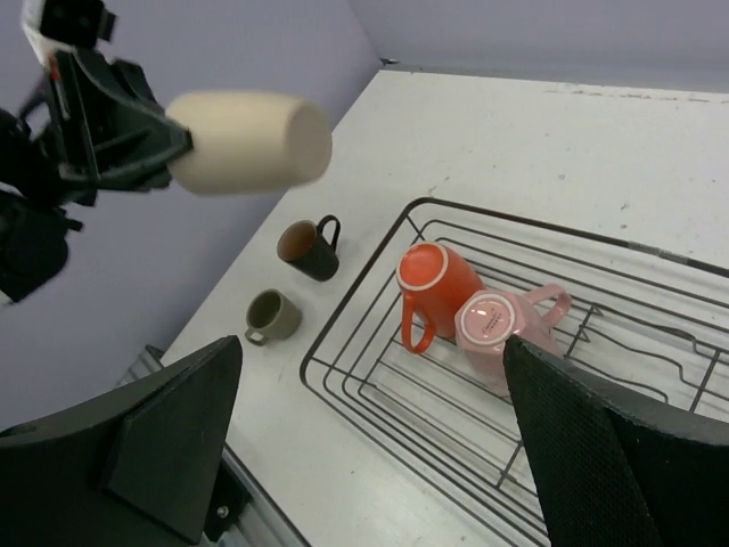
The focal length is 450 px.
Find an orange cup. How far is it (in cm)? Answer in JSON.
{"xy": [436, 279], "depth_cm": 43.5}
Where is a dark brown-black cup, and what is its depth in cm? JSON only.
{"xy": [304, 247], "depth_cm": 66.4}
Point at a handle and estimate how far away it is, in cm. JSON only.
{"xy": [550, 291], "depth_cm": 41.8}
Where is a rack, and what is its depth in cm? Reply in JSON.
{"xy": [646, 321], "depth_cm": 44.6}
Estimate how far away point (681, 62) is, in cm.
55.9
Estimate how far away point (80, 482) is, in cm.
6.8
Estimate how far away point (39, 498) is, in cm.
6.0
